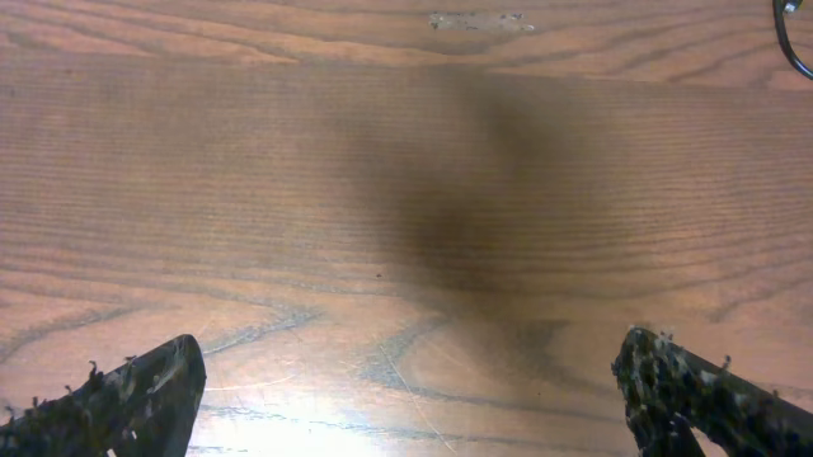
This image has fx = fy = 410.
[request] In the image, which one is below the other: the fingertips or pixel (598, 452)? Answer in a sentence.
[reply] Pixel (598, 452) appears below the fingertips in the image.
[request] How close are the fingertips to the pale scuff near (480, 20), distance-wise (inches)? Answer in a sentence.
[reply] The Euclidean distance from the gripper fingertips to the pale scuff near (480, 20) is 12 in.
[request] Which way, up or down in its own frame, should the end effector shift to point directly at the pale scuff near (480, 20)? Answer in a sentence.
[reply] In the gripper's own frame, pointing straight at the pale scuff near (480, 20) requires the gripper to move up.
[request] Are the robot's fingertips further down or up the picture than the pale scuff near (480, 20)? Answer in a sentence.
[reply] The robot's fingertips are further down in the picture.
